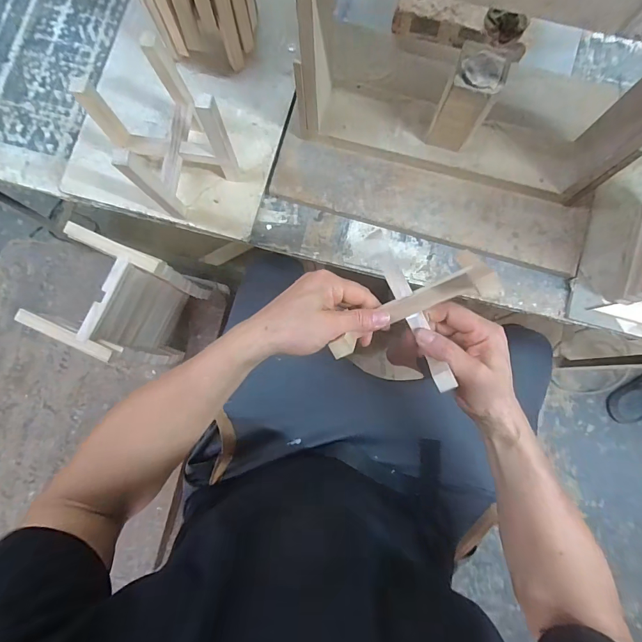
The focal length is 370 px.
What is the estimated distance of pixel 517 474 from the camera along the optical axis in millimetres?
365

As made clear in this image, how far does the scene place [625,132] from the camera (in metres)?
0.407

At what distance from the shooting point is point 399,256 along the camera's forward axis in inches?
21.69

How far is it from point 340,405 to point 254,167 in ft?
1.239

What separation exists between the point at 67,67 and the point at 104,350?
461 mm

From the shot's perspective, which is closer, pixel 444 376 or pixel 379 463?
pixel 444 376

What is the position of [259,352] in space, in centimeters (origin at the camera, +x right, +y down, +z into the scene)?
(-5.7, 2.9, 34.7)

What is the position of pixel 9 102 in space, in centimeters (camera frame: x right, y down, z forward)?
(-49.0, -34.4, 58.3)

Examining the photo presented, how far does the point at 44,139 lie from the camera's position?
580 mm

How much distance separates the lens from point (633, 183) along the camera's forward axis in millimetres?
551

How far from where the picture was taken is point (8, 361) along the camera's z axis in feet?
2.568

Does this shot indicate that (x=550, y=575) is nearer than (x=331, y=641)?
No

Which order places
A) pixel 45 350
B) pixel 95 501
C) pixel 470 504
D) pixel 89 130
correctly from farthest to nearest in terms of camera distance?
pixel 45 350
pixel 89 130
pixel 470 504
pixel 95 501

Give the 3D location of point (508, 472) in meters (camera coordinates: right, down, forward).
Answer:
(0.189, 0.154, 0.374)

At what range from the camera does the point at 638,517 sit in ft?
3.573

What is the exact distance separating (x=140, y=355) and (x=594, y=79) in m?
0.843

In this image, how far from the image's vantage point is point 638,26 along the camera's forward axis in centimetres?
28.9

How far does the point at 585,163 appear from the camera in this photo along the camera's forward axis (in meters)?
0.495

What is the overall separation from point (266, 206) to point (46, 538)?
46.1 cm

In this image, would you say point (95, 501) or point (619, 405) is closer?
point (95, 501)

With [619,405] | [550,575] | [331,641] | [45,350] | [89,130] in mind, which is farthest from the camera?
[619,405]

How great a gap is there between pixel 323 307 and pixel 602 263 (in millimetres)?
443

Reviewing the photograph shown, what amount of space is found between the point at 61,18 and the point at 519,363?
3.066 feet
